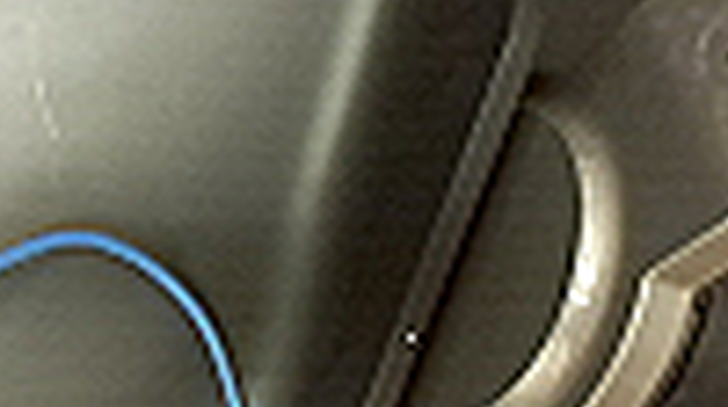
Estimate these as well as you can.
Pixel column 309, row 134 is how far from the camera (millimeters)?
217
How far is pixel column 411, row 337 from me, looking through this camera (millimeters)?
199
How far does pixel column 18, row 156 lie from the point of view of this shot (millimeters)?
184
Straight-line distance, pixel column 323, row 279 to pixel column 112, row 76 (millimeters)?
90
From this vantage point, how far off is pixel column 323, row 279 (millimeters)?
216
